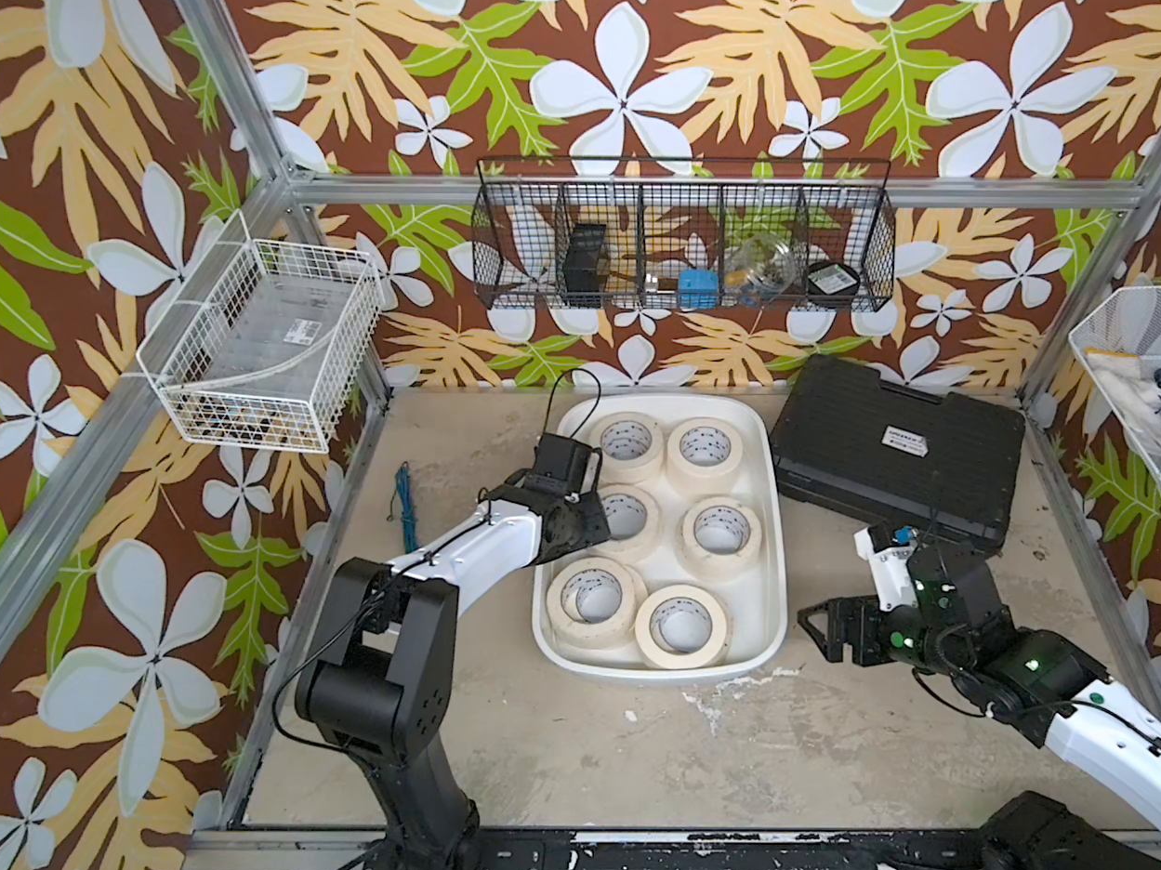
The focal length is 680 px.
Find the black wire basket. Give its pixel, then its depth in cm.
(573, 246), 101.5 cm
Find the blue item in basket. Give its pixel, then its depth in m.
(699, 288), 0.969 m
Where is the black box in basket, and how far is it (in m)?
(585, 247), 1.018 m
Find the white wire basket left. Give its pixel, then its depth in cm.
(257, 336), 80.5 cm
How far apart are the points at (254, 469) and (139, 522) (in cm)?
21.0
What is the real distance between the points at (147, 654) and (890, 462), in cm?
97.0
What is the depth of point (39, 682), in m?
0.593
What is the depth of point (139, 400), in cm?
65.9
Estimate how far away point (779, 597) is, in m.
0.875
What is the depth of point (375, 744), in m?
0.486
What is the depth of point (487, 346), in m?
1.209
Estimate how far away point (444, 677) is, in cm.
50.9
